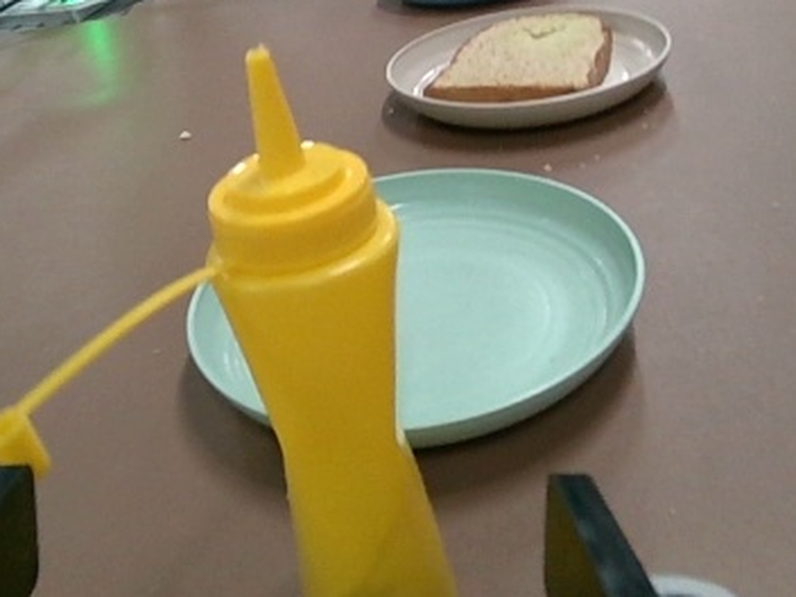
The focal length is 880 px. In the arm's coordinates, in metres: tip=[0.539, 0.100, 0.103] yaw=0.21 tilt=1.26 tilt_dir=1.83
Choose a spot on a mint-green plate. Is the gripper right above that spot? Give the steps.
Mint-green plate: at (518, 290)
Spot straight below the gripper: below the picture
Gap right in the picture ≈ 0.071 m
Gap up in the picture ≈ 0.213 m
Picture right, in the arm's axes = (cos(yaw), sin(yaw)) = (cos(0.21), sin(0.21)) = (0.978, 0.208)
Picture up, in the arm's axes = (-sin(yaw), cos(yaw)) = (-0.208, 0.978)
Move = gap right * picture right + gap up * picture up = 0.071 * (0.978, 0.208) + 0.213 * (-0.208, 0.978) = (0.025, 0.223) m
New position = tip + move = (0.539, 0.100) + (0.025, 0.223) = (0.564, 0.323) m
Distance to move = sqrt(0.025^2 + 0.223^2) = 0.224 m
Lined up (within 0.02 m)? 0.224 >= 0.02, so no
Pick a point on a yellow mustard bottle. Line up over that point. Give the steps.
Yellow mustard bottle: at (308, 240)
Spot straight below the gripper: below the picture
Gap right in the picture ≈ 0.007 m
Gap up in the picture ≈ 0.041 m
Picture right, in the arm's axes = (cos(yaw), sin(yaw)) = (cos(0.21), sin(0.21)) = (0.978, 0.208)
Picture up, in the arm's axes = (-sin(yaw), cos(yaw)) = (-0.208, 0.978)
Move = gap right * picture right + gap up * picture up = 0.007 * (0.978, 0.208) + 0.041 * (-0.208, 0.978) = (-0.002, 0.042) m
New position = tip + move = (0.539, 0.100) + (-0.002, 0.042) = (0.537, 0.142) m
Distance to move = sqrt((-0.002)^2 + 0.042^2) = 0.042 m
Lined up already (within 0.02 m)? 0.042 >= 0.02, so no
